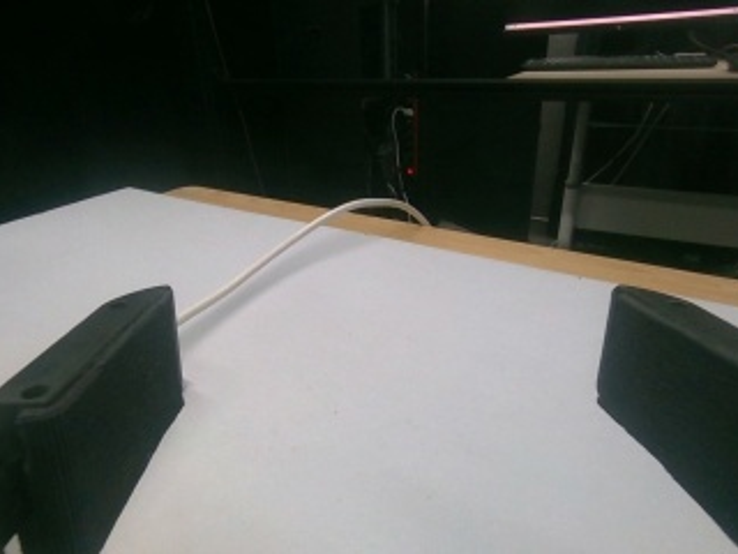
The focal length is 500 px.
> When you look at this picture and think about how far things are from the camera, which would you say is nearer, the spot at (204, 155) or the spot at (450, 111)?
spot at (204, 155)
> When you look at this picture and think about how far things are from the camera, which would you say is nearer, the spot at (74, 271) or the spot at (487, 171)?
spot at (74, 271)
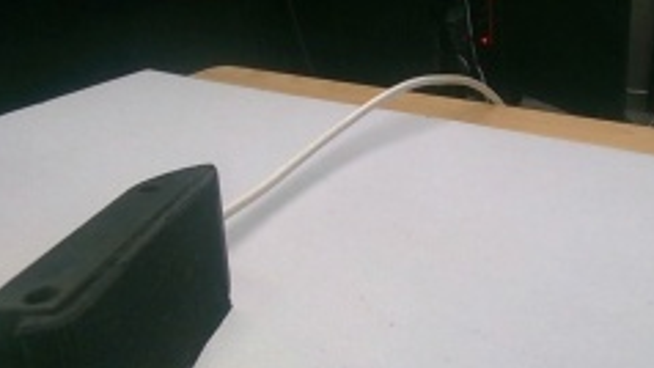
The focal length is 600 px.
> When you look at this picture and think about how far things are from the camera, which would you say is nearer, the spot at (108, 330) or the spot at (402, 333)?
spot at (108, 330)
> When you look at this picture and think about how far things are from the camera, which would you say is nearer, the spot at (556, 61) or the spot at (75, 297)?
spot at (75, 297)
